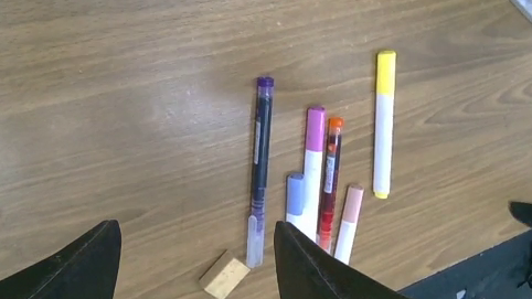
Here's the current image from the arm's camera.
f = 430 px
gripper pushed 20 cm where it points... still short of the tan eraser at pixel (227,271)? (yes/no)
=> no
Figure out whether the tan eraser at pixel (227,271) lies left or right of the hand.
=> right
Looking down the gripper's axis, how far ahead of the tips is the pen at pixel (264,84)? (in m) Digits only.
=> 0.139
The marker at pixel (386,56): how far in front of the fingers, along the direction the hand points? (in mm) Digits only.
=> 181
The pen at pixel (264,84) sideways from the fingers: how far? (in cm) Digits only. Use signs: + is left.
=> -3.8
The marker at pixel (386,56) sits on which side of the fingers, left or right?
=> right
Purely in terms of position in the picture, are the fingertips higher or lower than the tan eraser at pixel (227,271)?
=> higher
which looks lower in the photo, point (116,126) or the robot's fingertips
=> the robot's fingertips
